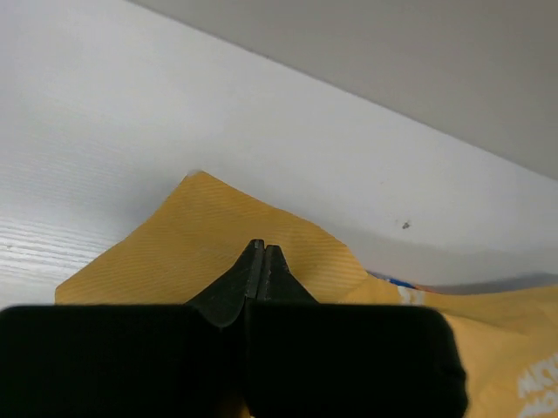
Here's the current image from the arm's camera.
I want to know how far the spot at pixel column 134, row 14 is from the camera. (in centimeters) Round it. Estimated at 32 centimeters.
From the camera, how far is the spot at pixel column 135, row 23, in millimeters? Around 322 millimeters.
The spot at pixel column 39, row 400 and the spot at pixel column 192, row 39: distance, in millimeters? Just about 374 millimeters.
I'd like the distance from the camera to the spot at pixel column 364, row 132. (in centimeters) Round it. Estimated at 42 centimeters.
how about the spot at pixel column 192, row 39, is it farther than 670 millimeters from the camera Nope
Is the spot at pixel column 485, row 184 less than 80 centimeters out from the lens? Yep
